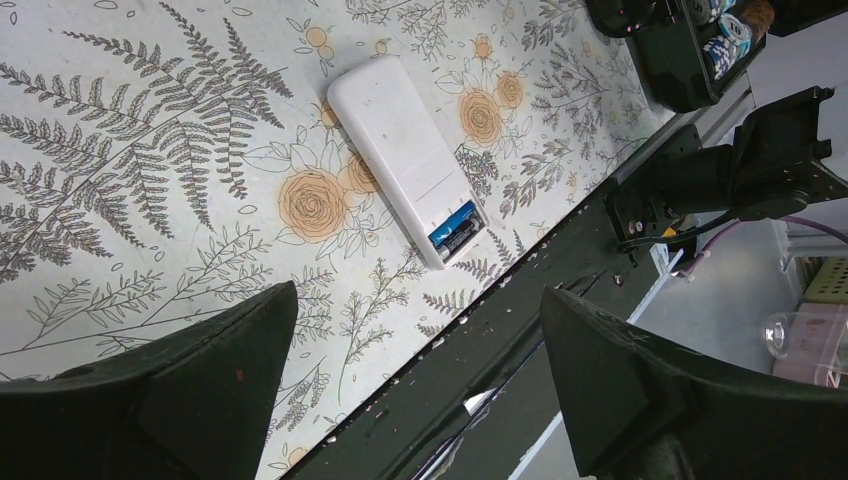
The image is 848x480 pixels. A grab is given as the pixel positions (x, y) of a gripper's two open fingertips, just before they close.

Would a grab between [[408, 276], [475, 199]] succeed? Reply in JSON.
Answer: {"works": false, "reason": "off_balance"}

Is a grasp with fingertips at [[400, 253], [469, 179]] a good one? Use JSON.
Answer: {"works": true}

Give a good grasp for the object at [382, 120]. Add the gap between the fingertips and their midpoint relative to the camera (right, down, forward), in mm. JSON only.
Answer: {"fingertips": [[352, 195], [450, 135]], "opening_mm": 87, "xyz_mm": [-13, -52, 274]}

